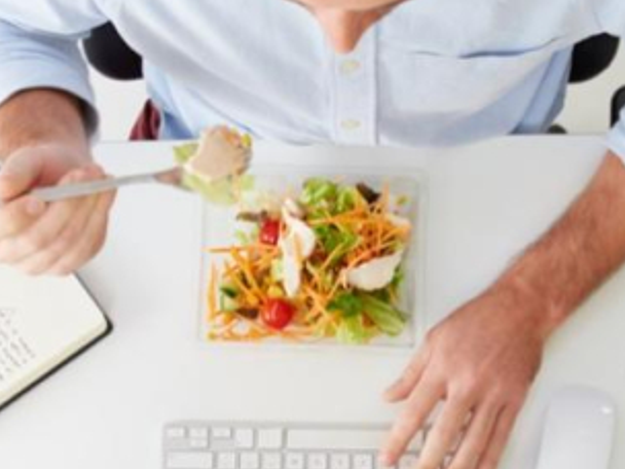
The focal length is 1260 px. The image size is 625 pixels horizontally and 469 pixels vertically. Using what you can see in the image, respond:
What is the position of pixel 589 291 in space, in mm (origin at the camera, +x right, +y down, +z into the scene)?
(248, 51, 1139)

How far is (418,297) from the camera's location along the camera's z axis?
3.82ft

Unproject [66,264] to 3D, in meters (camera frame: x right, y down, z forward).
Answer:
(-0.21, 0.03, 1.06)

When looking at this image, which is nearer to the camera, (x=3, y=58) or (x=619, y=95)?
(x=3, y=58)

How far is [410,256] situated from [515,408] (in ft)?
0.56

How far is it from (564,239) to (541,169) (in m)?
0.09

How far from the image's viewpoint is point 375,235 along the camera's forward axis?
1.13 metres

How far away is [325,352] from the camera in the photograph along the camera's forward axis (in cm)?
115

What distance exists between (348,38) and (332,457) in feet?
1.31

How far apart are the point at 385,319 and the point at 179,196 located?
225mm

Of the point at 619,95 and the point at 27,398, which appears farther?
the point at 619,95

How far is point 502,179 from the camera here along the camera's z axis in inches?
47.2

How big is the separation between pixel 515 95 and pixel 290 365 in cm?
37

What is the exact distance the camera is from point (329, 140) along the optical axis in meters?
1.29

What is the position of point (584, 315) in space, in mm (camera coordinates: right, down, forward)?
(248, 74, 1155)

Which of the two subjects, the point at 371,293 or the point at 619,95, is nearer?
the point at 371,293

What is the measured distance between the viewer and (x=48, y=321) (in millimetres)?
1138

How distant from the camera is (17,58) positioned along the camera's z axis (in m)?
1.13

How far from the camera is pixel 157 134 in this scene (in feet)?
4.66

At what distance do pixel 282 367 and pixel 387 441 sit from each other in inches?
4.5

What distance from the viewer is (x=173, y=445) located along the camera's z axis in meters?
1.11
